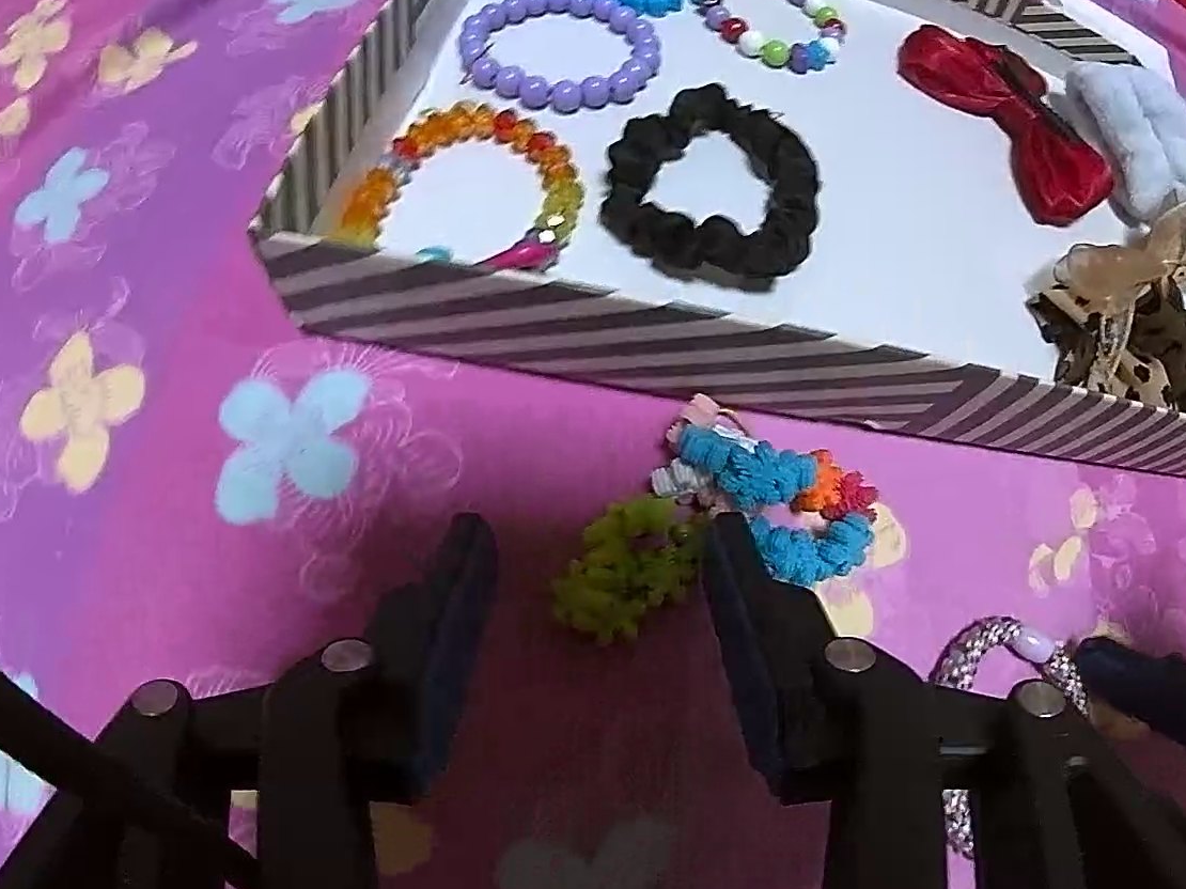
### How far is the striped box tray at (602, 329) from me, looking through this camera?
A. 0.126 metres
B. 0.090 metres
A

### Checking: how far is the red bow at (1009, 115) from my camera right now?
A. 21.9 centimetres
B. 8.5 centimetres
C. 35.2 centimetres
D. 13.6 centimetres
A

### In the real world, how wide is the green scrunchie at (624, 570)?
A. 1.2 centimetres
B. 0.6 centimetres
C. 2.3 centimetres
C

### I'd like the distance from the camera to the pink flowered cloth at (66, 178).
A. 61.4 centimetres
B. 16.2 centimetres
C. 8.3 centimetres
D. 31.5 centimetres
B

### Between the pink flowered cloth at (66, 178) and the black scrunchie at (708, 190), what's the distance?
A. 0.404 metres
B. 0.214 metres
B

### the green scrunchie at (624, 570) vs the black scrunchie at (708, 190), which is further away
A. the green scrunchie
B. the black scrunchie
B

